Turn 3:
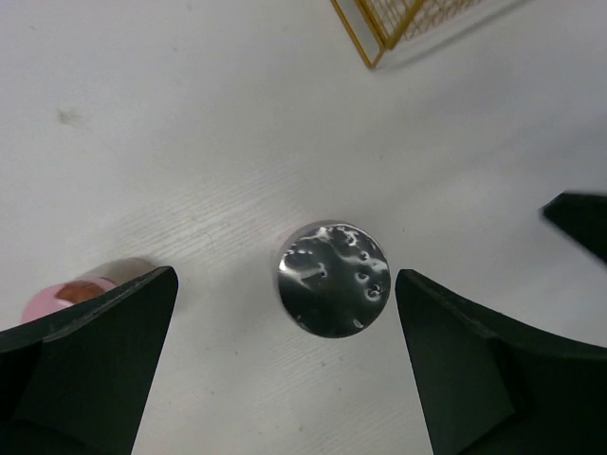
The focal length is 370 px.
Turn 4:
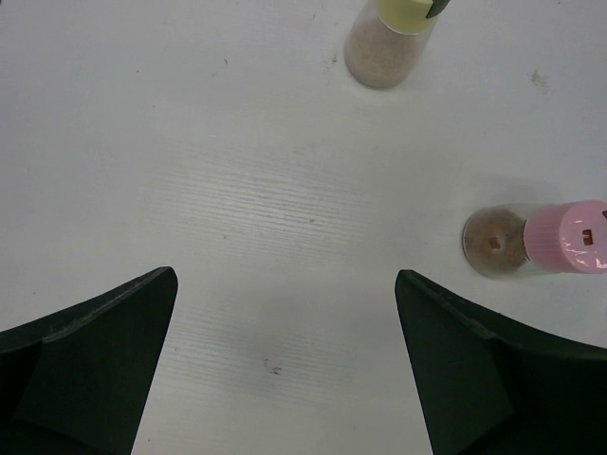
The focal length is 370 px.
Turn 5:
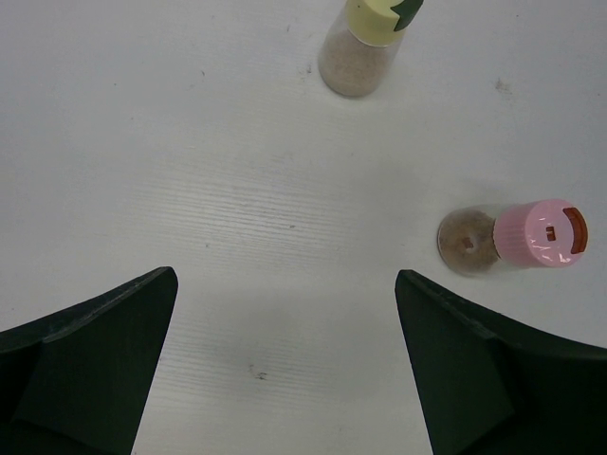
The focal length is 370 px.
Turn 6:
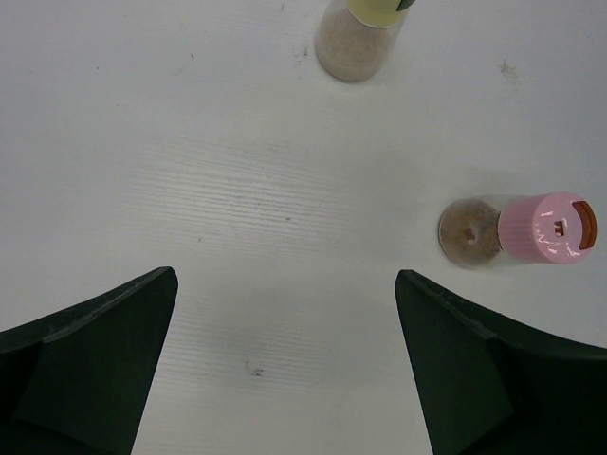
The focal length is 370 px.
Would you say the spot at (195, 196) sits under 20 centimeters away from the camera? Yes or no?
No
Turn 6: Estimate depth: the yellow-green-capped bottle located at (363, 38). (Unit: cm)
26.7 centimeters
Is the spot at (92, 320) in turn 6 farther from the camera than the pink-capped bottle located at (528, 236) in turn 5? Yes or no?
No
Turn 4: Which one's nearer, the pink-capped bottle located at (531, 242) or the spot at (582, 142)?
The pink-capped bottle located at (531, 242)
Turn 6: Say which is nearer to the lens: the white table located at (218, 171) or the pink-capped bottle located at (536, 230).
The pink-capped bottle
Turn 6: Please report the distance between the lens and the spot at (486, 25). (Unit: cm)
34.3 centimeters
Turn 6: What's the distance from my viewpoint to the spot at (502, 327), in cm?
8.6 centimeters
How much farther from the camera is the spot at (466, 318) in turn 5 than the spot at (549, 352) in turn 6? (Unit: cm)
2.5 centimeters
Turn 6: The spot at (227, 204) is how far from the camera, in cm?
30.7 centimeters
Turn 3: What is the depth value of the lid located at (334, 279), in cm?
18.0 centimeters
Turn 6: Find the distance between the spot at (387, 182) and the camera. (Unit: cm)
32.6 centimeters
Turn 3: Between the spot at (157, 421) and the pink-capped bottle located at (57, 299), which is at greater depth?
The spot at (157, 421)
